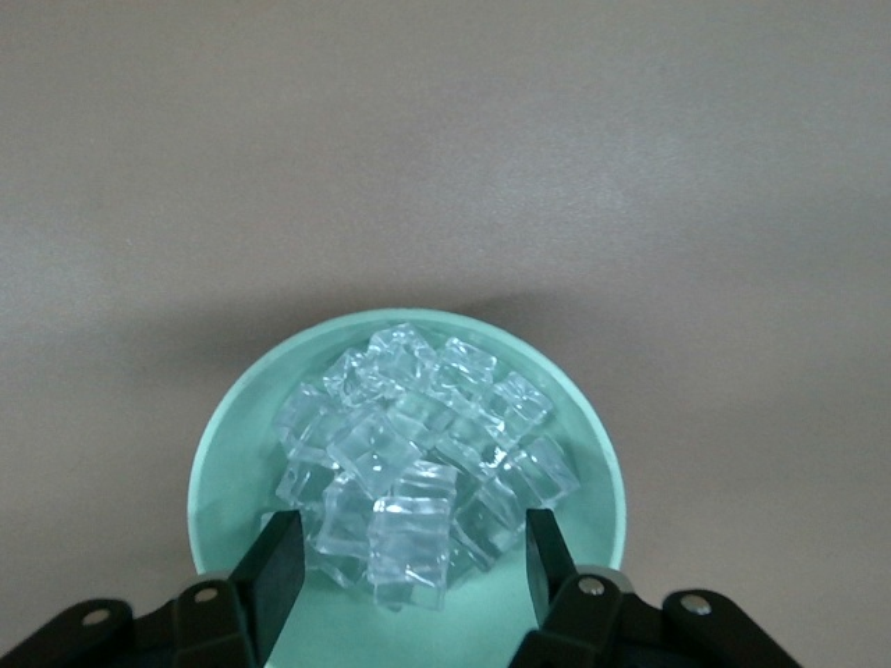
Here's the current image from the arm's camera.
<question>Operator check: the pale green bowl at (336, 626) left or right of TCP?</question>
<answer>Left</answer>
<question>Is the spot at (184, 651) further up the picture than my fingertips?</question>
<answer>No</answer>
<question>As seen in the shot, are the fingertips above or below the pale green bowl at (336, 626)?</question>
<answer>Above</answer>
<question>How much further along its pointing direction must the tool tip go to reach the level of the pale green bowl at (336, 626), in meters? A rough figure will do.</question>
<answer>0.02 meters</answer>
